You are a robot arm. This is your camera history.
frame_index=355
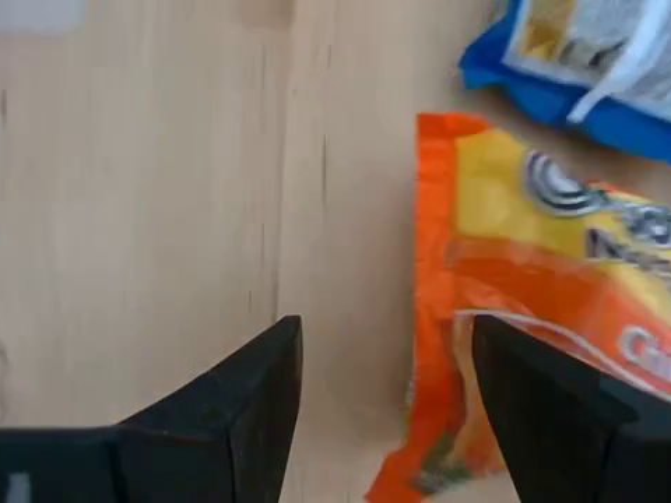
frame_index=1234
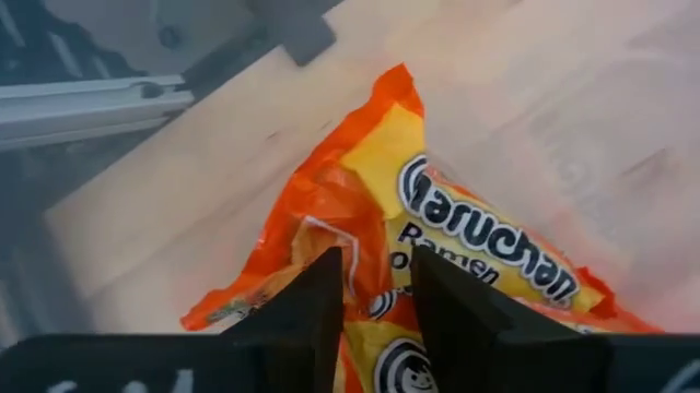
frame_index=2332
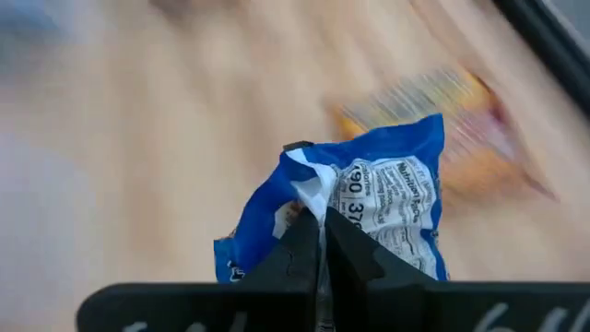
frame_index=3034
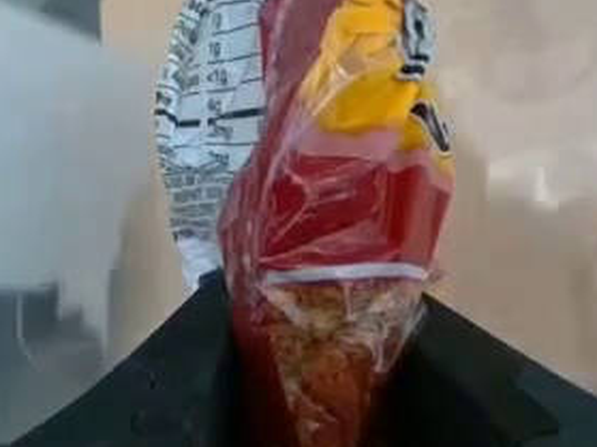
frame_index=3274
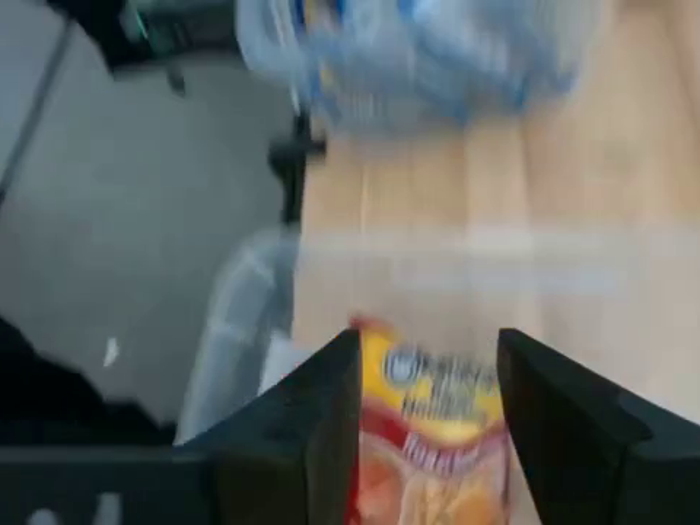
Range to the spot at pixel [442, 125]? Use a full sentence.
From the viewpoint of this photo, the spot at pixel [442, 125] is 41.5cm away.
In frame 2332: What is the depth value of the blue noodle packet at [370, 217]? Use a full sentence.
From the lens, the blue noodle packet at [370, 217] is about 11.0cm away.
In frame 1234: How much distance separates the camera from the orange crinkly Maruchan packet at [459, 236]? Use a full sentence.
Measured from the camera, the orange crinkly Maruchan packet at [459, 236] is 10.1cm away.
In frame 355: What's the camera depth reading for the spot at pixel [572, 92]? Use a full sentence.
From the look of it, the spot at pixel [572, 92] is 15.5cm from the camera.
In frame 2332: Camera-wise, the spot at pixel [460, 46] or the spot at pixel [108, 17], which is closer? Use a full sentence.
Of the spot at pixel [460, 46] and the spot at pixel [108, 17], the shallower in depth is the spot at pixel [460, 46].
